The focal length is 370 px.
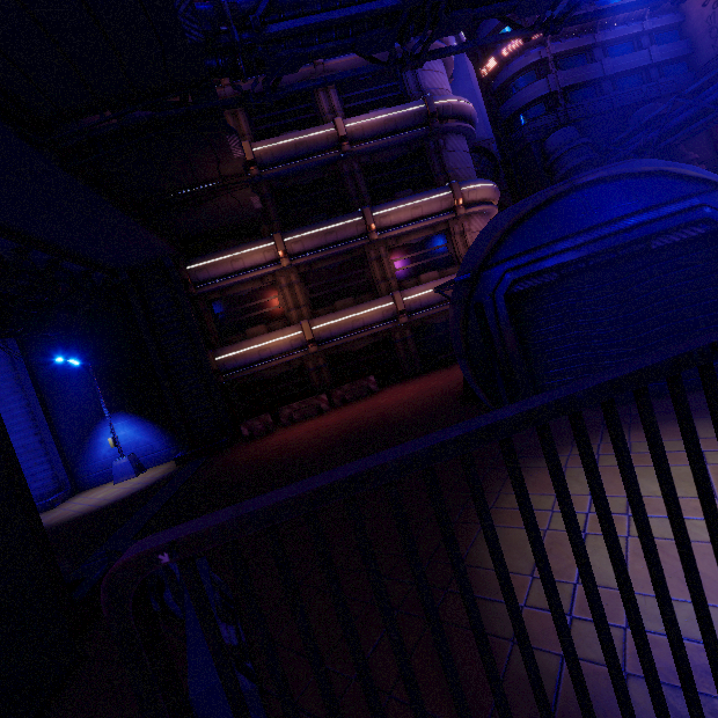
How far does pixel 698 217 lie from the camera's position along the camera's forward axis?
698 centimetres

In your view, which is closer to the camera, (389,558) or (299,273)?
(389,558)

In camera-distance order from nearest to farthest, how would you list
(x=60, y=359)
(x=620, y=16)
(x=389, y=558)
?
(x=389, y=558) → (x=60, y=359) → (x=620, y=16)

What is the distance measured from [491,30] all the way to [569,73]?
326 inches

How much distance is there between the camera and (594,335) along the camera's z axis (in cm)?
818

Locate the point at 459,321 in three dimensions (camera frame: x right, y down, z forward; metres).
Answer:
(2.72, -1.04, 10.11)

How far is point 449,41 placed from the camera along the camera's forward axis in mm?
21176

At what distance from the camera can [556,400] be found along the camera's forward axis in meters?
1.24

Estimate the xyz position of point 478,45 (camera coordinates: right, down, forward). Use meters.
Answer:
(3.82, -10.01, 11.76)

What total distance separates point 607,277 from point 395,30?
871cm

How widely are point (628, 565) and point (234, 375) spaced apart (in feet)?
57.9

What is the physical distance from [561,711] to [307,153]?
21.4 meters

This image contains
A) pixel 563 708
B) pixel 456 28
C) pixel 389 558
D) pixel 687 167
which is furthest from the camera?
pixel 456 28

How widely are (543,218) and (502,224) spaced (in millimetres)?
1150

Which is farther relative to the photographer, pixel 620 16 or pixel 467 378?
pixel 620 16

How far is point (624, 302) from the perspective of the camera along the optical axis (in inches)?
311

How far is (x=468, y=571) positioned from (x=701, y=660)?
7.13 feet

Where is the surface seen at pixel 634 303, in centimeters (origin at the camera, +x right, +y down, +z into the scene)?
(576, -116, 782)

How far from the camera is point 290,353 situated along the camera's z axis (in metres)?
19.4

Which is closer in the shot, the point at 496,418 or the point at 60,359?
the point at 496,418

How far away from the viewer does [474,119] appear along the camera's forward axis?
21.6m

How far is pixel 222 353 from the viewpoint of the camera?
60.9 ft

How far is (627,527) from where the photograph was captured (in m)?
4.54
